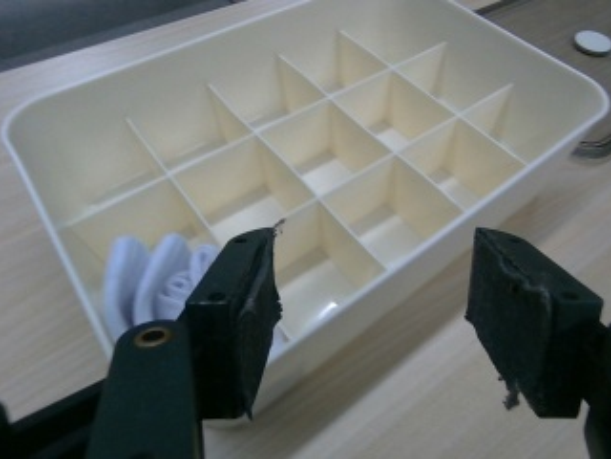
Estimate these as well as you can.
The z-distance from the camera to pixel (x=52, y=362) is 231 mm.
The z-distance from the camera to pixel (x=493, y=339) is 86 mm.
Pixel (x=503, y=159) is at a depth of 245 mm.
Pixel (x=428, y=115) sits 281 mm from the camera.
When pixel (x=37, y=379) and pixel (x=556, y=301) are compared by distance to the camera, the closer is pixel (x=556, y=301).
